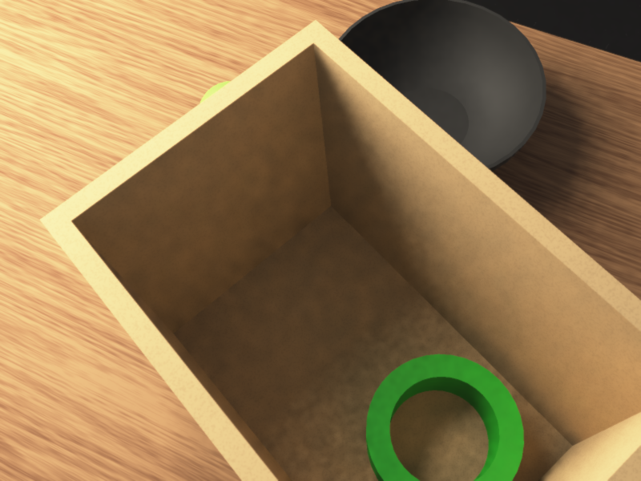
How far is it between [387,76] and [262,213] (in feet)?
0.703

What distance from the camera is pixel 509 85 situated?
0.623 metres

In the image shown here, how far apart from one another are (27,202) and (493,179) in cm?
45.1

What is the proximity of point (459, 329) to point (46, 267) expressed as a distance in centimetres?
36.2

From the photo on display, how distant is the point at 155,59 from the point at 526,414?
483 mm

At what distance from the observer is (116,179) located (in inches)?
15.11

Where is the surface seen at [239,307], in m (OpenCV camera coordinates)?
(-0.068, 0.056, 0.578)

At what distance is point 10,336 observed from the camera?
0.584 m

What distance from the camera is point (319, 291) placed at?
1.902ft

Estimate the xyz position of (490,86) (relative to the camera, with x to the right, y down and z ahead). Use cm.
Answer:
(15.8, -14.3, 63.7)

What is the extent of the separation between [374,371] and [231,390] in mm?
116

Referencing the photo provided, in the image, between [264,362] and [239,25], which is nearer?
[264,362]

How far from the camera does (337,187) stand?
0.562 m

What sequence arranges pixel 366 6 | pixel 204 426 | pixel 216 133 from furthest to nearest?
pixel 366 6 > pixel 216 133 > pixel 204 426

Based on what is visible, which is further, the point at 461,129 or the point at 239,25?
the point at 239,25

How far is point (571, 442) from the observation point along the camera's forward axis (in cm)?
51.4

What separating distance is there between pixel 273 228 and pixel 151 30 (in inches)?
11.41

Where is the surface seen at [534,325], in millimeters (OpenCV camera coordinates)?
(133, 52, 427)

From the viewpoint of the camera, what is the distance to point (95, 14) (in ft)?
2.377

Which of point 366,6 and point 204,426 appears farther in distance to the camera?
point 366,6

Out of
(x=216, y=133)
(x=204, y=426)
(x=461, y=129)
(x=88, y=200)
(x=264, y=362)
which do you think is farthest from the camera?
(x=461, y=129)

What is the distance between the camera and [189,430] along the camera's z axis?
1.780ft

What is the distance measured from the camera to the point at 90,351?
1.883 ft
